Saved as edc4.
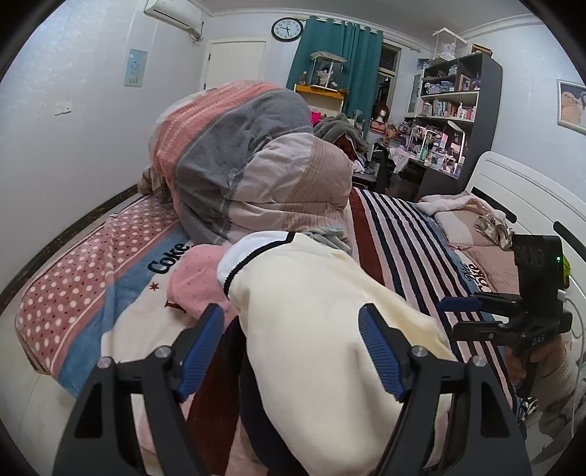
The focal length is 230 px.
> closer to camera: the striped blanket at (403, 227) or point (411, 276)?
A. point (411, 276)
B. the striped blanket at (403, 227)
A
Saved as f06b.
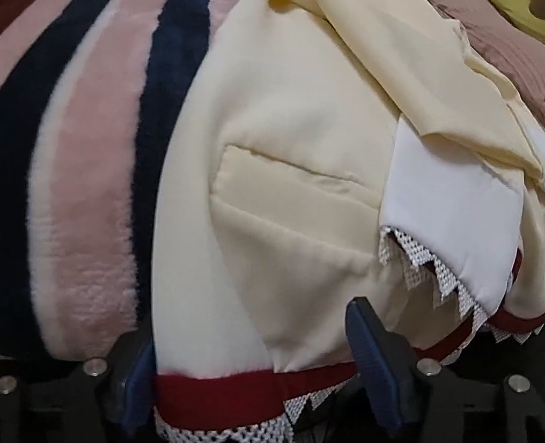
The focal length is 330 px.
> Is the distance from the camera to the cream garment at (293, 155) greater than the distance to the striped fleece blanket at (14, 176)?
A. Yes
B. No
A
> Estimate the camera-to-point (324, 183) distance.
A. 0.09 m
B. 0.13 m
B
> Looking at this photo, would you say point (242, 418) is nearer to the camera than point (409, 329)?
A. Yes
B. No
A
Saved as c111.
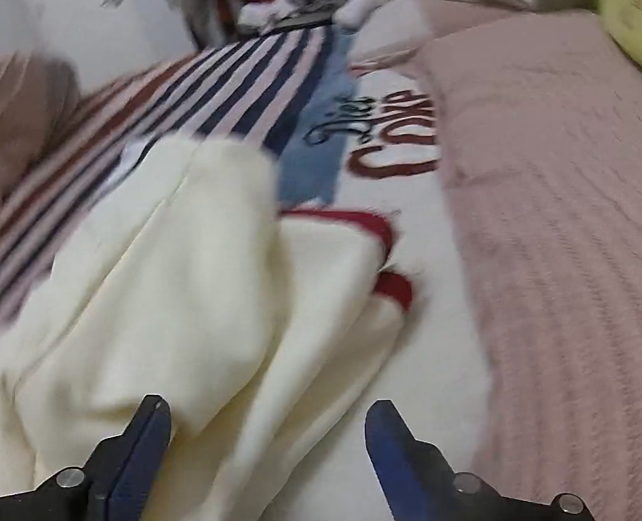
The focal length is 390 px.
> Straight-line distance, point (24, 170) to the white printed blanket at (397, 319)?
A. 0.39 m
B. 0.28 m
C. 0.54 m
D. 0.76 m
D
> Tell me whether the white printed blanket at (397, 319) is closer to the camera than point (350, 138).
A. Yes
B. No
A
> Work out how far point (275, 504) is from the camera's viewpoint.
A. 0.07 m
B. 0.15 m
B
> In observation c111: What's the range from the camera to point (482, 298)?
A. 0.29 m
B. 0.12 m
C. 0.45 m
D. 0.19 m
D
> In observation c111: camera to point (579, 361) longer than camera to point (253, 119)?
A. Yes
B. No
B
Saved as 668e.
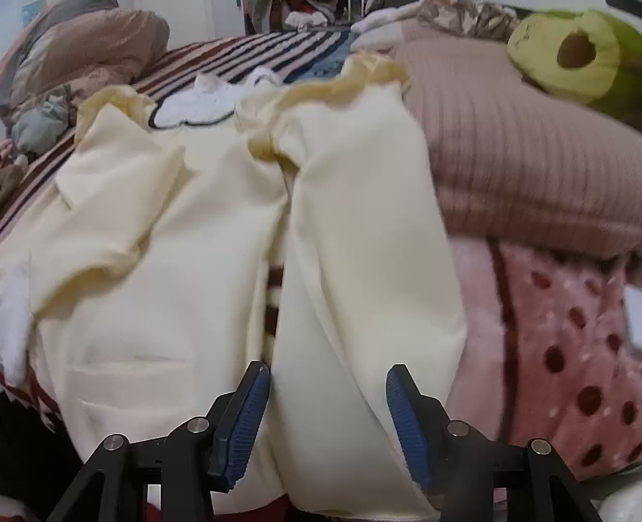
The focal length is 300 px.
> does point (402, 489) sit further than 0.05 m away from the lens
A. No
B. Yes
B
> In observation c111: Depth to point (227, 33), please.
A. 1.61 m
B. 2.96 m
A
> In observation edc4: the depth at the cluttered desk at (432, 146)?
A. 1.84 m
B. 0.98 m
A
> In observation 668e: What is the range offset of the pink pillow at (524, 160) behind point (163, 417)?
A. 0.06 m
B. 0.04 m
B
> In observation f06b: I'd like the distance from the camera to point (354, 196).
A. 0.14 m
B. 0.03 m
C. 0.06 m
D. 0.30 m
A
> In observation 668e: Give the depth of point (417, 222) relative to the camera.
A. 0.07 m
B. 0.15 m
B
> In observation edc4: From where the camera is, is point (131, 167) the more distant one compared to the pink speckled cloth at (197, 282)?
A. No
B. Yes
B
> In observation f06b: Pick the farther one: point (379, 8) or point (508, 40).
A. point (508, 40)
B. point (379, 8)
A
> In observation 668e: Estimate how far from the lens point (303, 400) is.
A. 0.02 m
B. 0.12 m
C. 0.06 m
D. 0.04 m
B
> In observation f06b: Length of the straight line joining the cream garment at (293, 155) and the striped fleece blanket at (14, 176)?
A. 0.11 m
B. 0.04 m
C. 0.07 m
A
